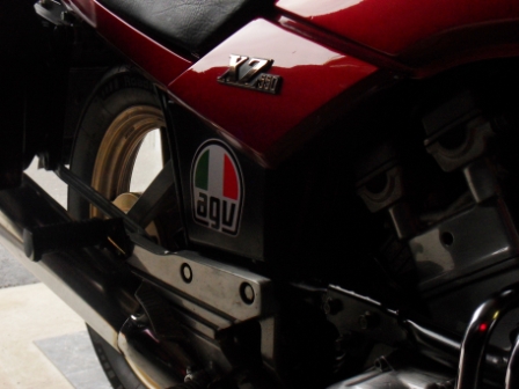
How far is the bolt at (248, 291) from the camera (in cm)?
80.5
